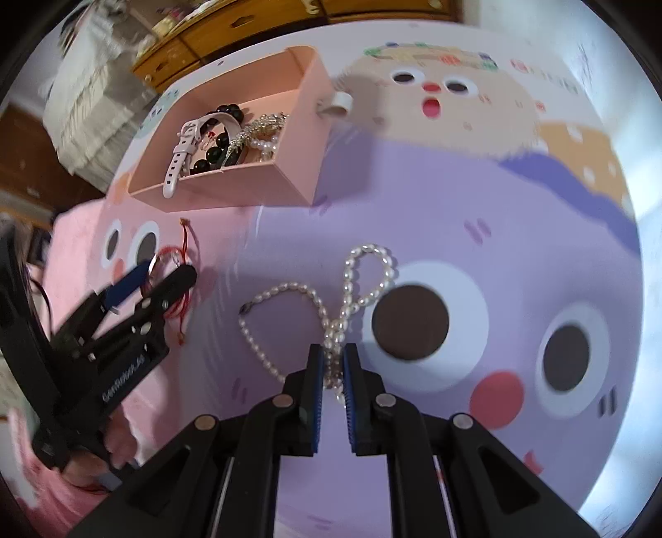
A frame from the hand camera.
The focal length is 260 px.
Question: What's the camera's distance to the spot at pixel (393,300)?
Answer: Close to 12.6 cm.

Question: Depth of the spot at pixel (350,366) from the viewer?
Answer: It's 10.0 cm away.

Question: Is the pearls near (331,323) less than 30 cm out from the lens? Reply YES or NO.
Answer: YES.

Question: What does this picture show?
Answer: It shows gripper jaws at a pearl strand on a cartoon-patterned table, with a pink box of jewelry behind it and a second gripper on the left.

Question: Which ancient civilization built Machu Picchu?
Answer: Machu Picchu was built by the Inca.

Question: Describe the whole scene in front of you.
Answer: A pearl strand lies on a table covered with a colorful cartoon-face design, with the dark jaws of my gripper right by it. Behind it is a pink box holding jewelry and a pale pink watch or strap, and on the left a hand is holding another black gripper near a red cord bracelet. Wooden drawers and a fabric-covered piece of furniture are in the background.

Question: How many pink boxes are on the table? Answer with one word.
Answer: One

